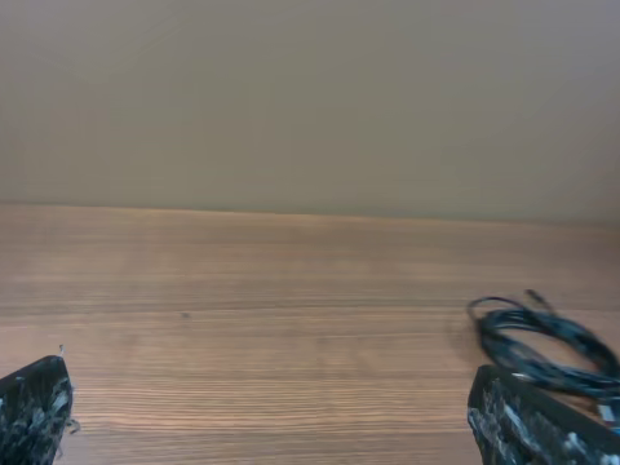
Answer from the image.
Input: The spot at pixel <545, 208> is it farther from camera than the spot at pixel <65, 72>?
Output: yes
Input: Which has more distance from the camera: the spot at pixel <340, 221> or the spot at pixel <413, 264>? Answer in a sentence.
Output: That's the spot at pixel <340, 221>.
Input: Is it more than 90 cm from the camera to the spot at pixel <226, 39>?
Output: no
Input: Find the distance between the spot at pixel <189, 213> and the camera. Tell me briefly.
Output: Estimated at 60.5 cm.
